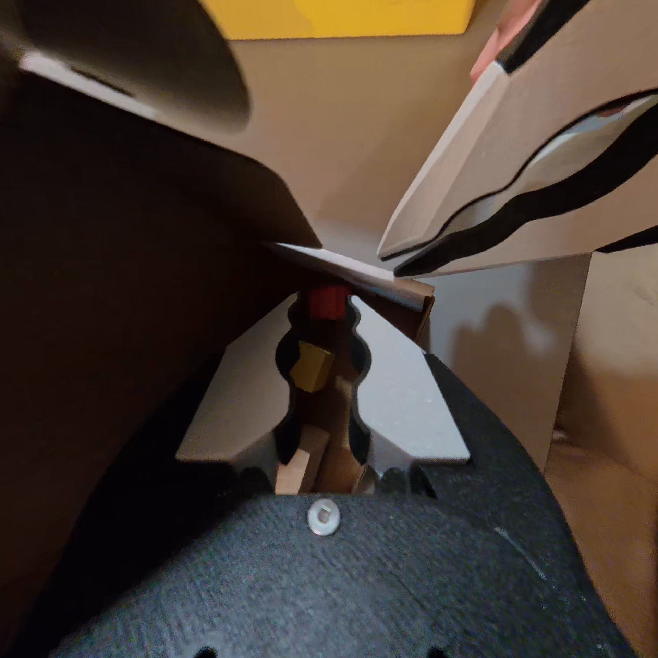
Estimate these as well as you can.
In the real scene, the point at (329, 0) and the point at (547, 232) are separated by 0.211 metres, point to point.
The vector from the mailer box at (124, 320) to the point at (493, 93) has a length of 0.112 metres.
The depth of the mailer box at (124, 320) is 0.079 metres.
